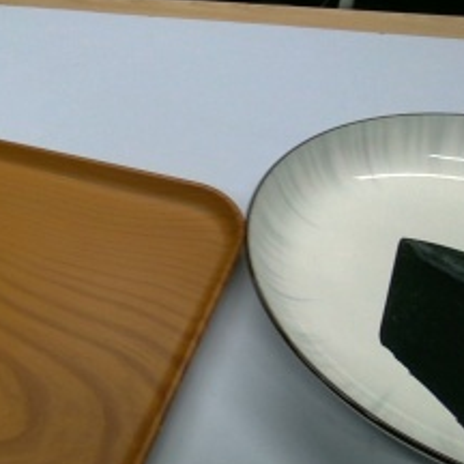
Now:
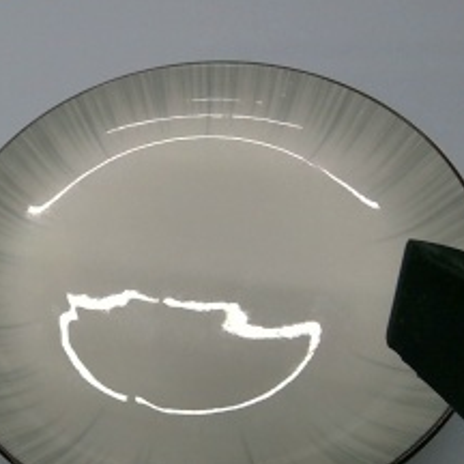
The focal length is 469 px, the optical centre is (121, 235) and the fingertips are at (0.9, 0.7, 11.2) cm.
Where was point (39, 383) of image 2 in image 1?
[332, 349]
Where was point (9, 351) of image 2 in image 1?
[294, 317]
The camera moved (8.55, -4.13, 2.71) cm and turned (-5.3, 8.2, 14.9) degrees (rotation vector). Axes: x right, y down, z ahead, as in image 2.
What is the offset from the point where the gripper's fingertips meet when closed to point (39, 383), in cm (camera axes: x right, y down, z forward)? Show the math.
Same point in image 1: (332, 349)
Lens distortion: small
With the camera's turn undone = (332, 349) rotated by (5.3, -8.2, -14.9) degrees = (269, 254)
Shift in x = 269 - 39 = 230 px
Pixels from centre = 269 - 121 = 148 px
Depth = (focal length × move right - pixels from centre × move ahead) / shift = (469 × 8.55 - 148 × 2.71) / 230 = (4009.95 - 401.08) / 230 = 3608.87 / 230 = 15.7 cm
Right of the camera = (x - centre x) × depth / focal length = (39 - 121) × 15.7 / 469 = -2.7 cm
Down from the camera = (y - centre y) × depth / focal length = (383 - 235) × 15.7 / 469 = 5.0 cm
From the fingertips = (right, down, depth) - fingertips = (-2.7, 5.0, 15.7) - (0.9, 0.7, 11.2) = (-3.6, 4.3, 4.5) cm
Would the fingertips close on that exact spot? no
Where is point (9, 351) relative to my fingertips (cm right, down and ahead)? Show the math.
Same point in image 1: (294, 317)
Lens distortion: small
With the camera's turn undone = (294, 317) rotated by (5.3, -8.2, -14.9) degrees = (230, 234)
Shift in x = 230 - 9 = 221 px
Pixels from centre = 230 - 121 = 109 px
Depth = (focal length × move right - pixels from centre × move ahead) / shift = (469 × 8.55 - 109 × 2.71) / 221 = (4009.95 - 295.39) / 221 = 3714.56 / 221 = 16.8 cm
Right of the camera = (x - centre x) × depth / focal length = (9 - 121) × 16.8 / 469 = -4.0 cm
Down from the camera = (y - centre y) × depth / focal length = (351 - 235) × 16.8 / 469 = 4.2 cm
From the fingertips = (right, down, depth) - fingertips = (-4.0, 4.2, 16.8) - (0.9, 0.7, 11.2) = (-4.9, 3.5, 5.6) cm
Would the fingertips close on that exact spot? no
